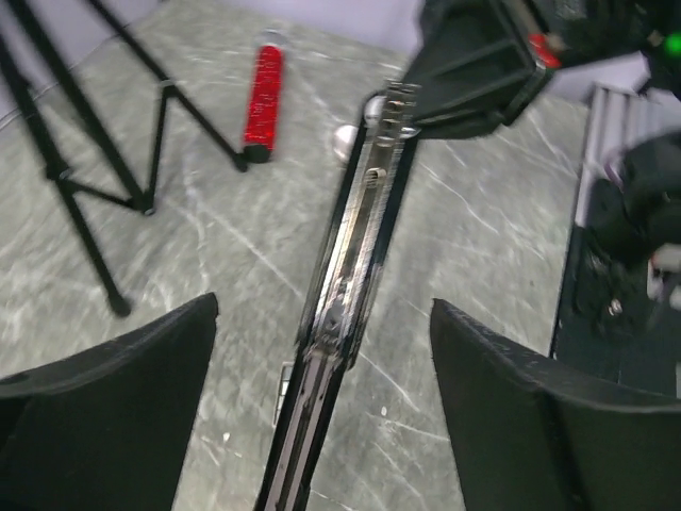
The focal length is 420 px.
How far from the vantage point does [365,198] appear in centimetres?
20.2

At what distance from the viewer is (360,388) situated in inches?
15.38

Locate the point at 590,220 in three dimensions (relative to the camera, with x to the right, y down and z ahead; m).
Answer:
(0.295, -0.044, 0.486)

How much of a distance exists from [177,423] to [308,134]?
486 millimetres

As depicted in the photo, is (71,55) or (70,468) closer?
(70,468)

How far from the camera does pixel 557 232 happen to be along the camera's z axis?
1.591 feet

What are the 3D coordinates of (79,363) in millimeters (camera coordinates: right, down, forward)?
(-54, 22, 86)

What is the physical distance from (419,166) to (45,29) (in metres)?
0.395

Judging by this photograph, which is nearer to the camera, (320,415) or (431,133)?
(320,415)

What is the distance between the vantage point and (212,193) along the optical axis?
1.642 feet

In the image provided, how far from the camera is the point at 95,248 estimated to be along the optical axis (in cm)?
36.2

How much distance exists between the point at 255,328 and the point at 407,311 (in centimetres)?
15.5

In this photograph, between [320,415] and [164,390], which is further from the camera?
[320,415]

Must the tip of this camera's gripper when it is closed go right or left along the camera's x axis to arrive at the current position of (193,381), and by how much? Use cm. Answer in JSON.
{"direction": "left", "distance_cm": 3.9}

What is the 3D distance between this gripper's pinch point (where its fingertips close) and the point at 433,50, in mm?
164

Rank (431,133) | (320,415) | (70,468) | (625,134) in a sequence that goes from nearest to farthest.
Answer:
(70,468)
(320,415)
(431,133)
(625,134)

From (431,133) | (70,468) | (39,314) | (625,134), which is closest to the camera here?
(70,468)

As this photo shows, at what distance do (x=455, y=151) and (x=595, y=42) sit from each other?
29.7 centimetres

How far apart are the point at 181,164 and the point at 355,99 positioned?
256 millimetres

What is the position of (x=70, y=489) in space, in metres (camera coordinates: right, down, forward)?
(-0.047, 0.041, 0.073)

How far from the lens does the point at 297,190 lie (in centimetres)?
50.7

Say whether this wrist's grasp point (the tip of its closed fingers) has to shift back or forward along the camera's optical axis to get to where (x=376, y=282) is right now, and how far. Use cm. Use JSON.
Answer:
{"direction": "forward", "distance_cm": 5.2}

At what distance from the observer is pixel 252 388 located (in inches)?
15.28

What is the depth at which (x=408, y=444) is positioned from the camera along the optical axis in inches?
14.47

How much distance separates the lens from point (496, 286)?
44.8 cm

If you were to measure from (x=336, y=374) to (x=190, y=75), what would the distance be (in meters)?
0.574

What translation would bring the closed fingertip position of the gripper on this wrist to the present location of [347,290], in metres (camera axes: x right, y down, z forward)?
(0.010, -0.003, 0.043)
